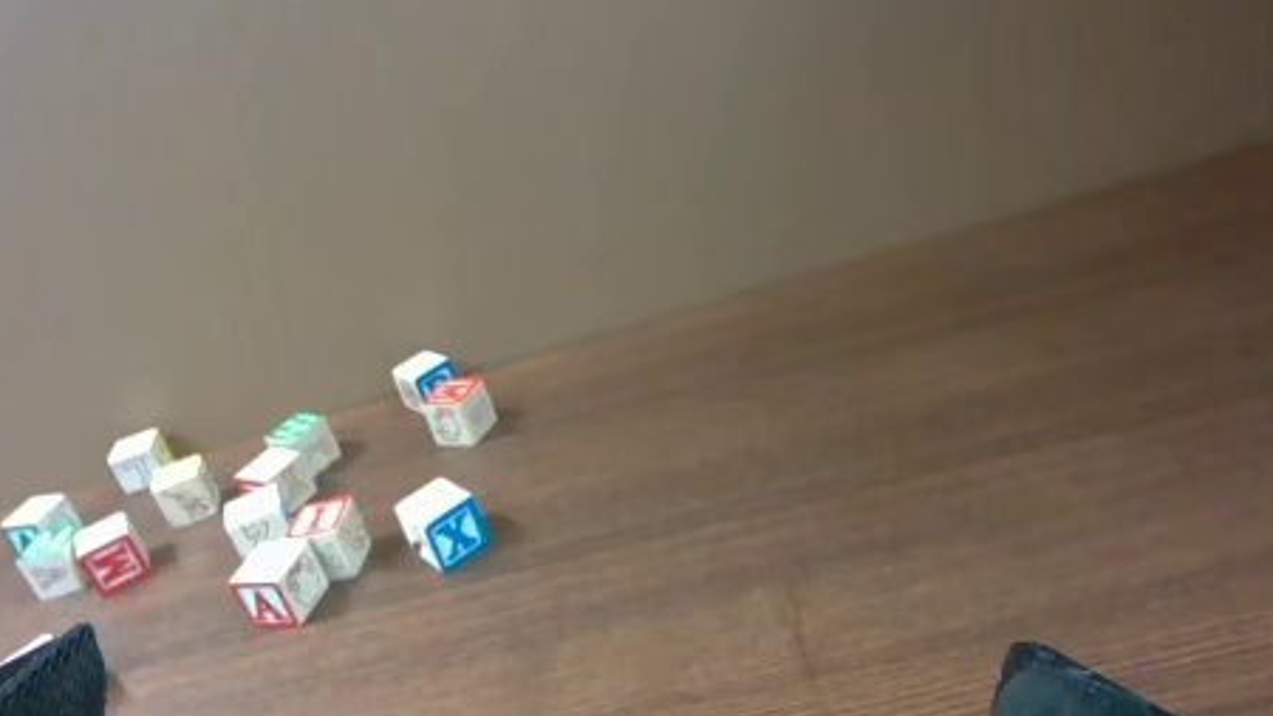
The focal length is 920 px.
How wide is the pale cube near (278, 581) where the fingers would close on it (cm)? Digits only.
4.0

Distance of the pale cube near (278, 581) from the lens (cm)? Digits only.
42.5

